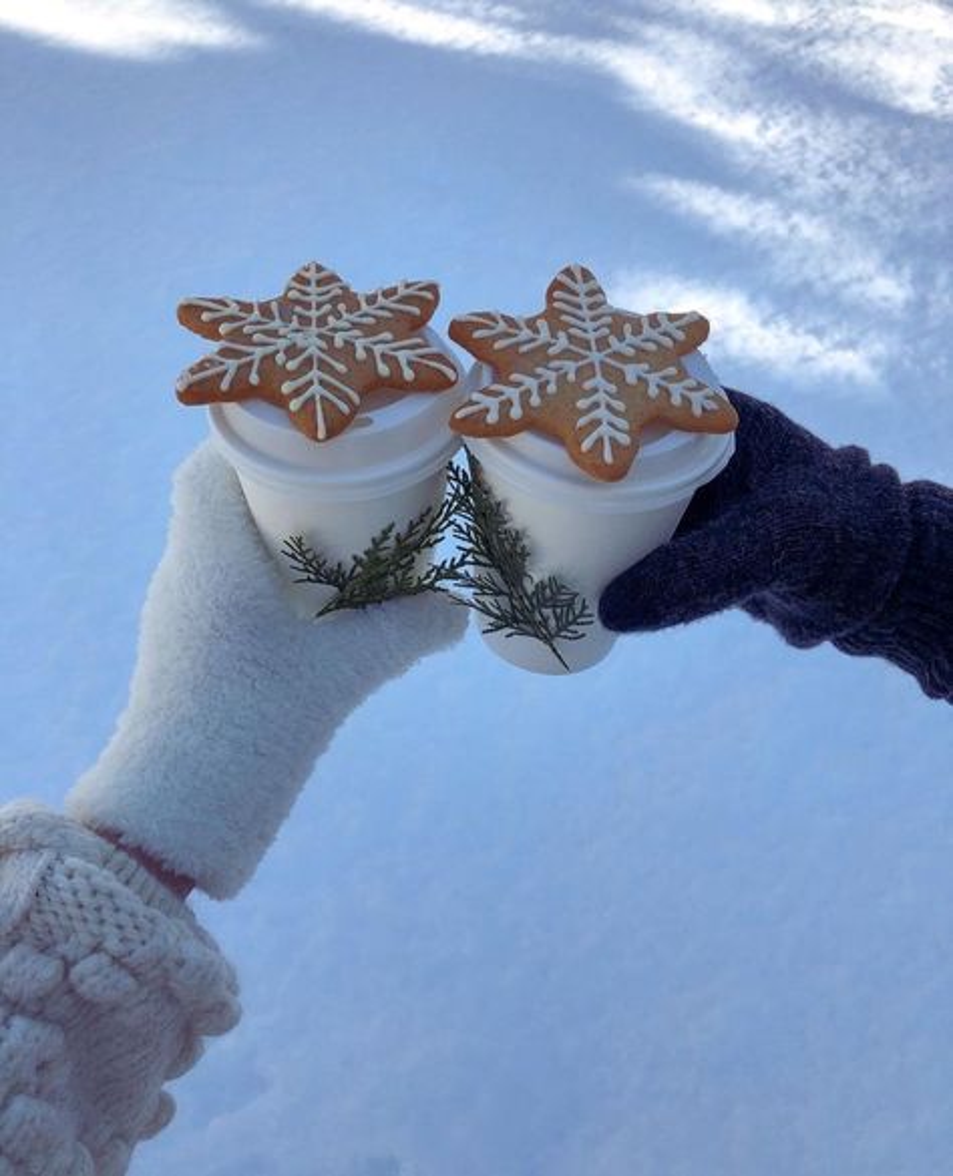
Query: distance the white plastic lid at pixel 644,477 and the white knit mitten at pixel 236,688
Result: It's about 6.1 in.
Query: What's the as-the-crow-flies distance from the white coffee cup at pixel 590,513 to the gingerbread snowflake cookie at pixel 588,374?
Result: About 1.9 in apart.
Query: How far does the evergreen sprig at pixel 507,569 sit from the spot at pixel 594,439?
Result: Around 3.1 in.
